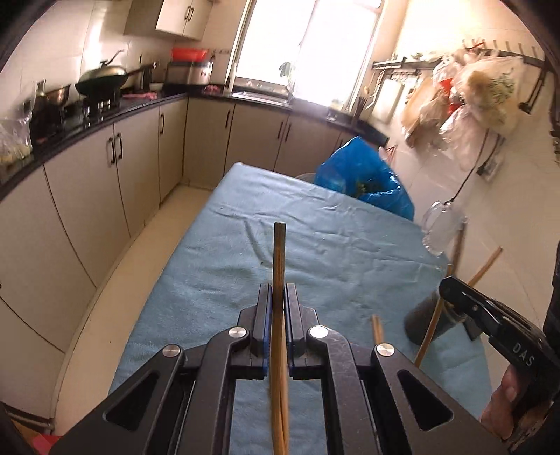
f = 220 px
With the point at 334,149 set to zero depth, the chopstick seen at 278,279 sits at -127.8 cm.
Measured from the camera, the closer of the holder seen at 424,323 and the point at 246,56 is the holder seen at 424,323.
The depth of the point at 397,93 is 110.6 cm.
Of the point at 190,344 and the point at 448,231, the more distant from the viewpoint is the point at 448,231.
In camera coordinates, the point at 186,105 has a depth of 122.4 cm.
